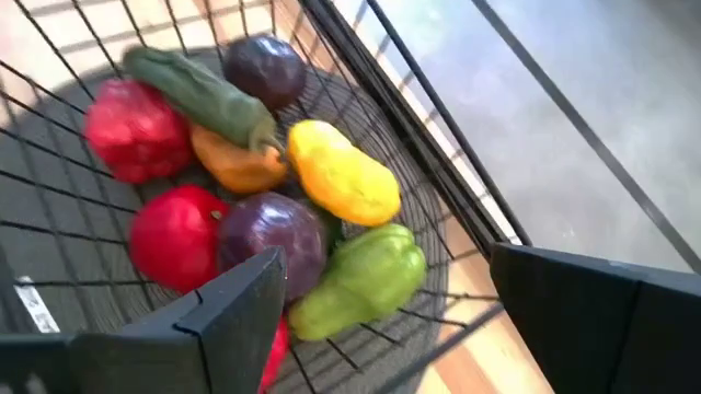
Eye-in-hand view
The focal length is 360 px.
1. Does the pepper seen at (348,184) measure less than 2 cm from side to side? (yes/no)
No.
2. Give your best guess for how wide the green vegetable seen at (374,277) is. [cm]
5.1
3. Camera distance of the green vegetable seen at (374,277)? [cm]
22.7
4. How long is the green vegetable seen at (374,277) please? [cm]
9.7
5. What's the biggest dimension of the pepper seen at (348,184)? [cm]
9.3
6. Estimate the true distance between the purple eggplant seen at (268,220) and the red fruit seen at (176,222). [cm]
6.2
